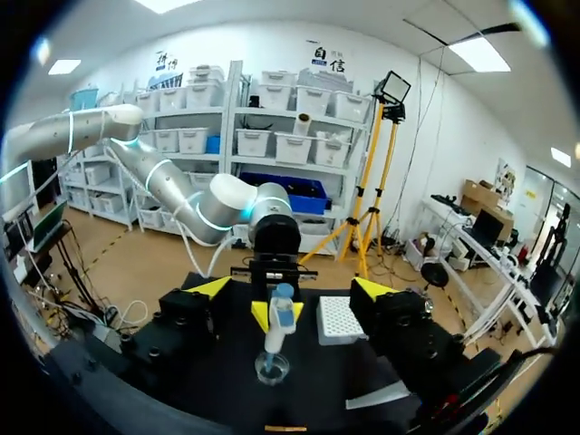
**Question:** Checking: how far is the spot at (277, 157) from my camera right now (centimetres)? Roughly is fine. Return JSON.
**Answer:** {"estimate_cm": 147}

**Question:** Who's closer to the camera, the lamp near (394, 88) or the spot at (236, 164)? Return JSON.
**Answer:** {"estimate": "lamp near (394, 88)"}

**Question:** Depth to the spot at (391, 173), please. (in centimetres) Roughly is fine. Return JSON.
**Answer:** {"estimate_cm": 207}

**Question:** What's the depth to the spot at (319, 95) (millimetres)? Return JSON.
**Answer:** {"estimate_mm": 1333}

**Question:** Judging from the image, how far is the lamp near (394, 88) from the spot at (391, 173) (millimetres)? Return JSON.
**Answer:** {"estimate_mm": 1182}

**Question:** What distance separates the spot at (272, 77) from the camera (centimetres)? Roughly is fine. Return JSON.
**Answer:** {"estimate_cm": 131}

